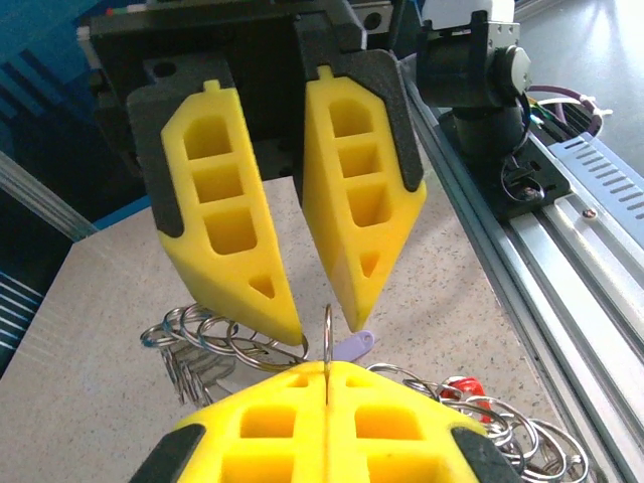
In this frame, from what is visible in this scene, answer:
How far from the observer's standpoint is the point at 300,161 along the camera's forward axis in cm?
14.5

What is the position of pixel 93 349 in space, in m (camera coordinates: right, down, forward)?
(-0.316, 0.150, 0.536)

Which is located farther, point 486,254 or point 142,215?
point 142,215

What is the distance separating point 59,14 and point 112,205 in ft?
1.201

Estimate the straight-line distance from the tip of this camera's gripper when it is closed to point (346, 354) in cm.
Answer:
27.0

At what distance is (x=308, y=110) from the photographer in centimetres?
10.5

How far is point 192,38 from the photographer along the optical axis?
0.104 m

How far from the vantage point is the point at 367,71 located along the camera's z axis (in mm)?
105

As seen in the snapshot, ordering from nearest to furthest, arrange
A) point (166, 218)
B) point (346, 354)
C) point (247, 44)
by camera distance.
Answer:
1. point (166, 218)
2. point (247, 44)
3. point (346, 354)

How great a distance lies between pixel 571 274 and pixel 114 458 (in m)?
0.465

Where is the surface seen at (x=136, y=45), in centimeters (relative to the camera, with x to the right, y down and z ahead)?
(-4.8, -5.1, 10.1)

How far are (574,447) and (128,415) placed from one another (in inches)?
16.51

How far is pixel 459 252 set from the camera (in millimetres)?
370

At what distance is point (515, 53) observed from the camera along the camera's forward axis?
0.313 meters

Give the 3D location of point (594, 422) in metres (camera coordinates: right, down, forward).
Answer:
(0.175, 0.116, 0.249)

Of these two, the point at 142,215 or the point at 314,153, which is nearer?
the point at 314,153

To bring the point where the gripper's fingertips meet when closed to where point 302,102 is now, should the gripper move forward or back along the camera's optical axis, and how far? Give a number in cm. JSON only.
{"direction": "forward", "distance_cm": 3.0}

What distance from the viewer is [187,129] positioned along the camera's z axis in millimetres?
94

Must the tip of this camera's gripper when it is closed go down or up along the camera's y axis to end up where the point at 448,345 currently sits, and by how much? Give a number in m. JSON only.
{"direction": "down", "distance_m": 0.051}

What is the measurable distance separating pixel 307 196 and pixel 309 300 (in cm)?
29.2

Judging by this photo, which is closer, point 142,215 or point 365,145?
point 365,145

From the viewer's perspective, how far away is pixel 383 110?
0.341 feet

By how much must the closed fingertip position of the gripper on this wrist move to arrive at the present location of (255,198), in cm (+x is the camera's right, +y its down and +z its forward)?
(-1.7, -4.4, 0.0)

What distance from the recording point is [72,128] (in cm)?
70.3

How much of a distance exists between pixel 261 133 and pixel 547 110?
16.20 inches

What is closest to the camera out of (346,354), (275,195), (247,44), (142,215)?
(247,44)
